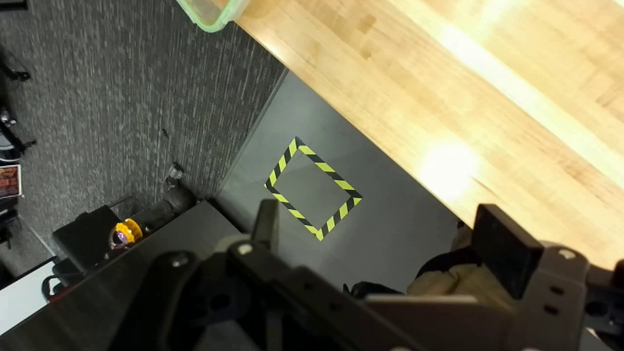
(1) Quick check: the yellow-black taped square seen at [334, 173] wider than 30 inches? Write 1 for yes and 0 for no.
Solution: 0
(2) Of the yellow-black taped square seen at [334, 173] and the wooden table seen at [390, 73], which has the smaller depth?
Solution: the wooden table
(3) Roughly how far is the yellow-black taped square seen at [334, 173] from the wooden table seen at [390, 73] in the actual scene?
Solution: 141.0 centimetres
